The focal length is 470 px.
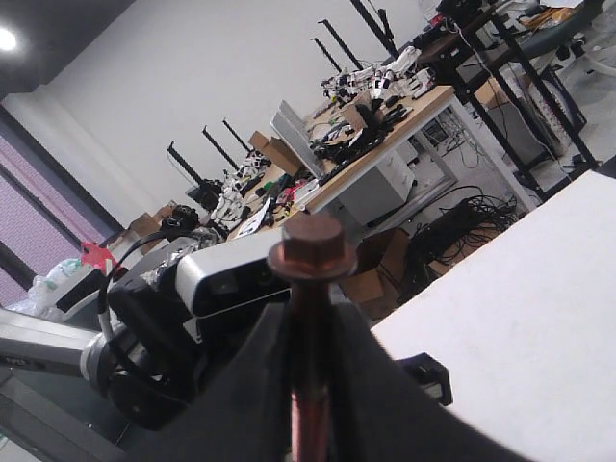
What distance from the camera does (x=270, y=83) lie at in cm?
489.4

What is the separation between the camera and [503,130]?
92.78 inches

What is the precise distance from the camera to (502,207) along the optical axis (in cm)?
229.8

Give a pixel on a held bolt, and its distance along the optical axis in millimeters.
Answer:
(309, 253), 98 millimeters

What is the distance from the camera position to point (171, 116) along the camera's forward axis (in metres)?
5.11

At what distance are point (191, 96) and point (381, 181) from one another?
2707 mm

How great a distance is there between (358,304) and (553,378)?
5.724 ft

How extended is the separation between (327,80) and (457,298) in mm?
4264

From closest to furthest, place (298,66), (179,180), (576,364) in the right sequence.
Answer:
(576,364) → (298,66) → (179,180)

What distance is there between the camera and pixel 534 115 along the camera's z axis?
2.33 m

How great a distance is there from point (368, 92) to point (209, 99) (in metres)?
3.33

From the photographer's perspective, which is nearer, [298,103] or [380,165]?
[380,165]

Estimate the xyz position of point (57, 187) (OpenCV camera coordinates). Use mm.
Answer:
(-2539, -225, 4783)

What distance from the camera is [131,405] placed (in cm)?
29.8

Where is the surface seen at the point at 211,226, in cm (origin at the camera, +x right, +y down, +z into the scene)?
(-55.6, 9.7, 266.4)

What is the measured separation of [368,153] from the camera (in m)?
1.79

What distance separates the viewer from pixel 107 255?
11.275 ft

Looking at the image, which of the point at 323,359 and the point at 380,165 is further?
the point at 380,165
